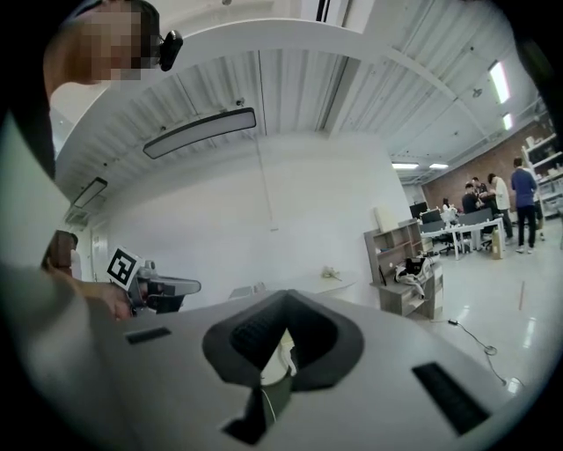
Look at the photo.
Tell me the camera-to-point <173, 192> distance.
Estimated at 149 centimeters.
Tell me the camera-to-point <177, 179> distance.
Estimated at 154 centimeters.
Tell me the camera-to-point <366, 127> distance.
Estimated at 171 centimeters.
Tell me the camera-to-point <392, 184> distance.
Estimated at 160 centimeters.
